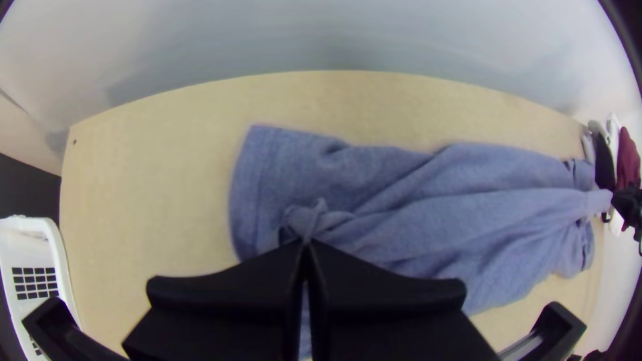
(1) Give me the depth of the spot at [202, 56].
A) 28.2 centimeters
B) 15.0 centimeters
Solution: A
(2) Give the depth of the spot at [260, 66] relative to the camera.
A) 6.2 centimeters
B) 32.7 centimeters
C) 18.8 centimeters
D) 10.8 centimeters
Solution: B
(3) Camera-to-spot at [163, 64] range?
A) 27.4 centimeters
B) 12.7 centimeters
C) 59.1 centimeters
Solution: A
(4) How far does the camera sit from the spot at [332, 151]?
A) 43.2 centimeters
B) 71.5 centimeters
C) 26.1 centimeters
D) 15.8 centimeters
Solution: D
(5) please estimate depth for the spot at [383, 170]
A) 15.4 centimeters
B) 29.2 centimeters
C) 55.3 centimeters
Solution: A
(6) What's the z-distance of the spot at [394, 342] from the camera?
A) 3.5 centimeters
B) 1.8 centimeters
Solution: A
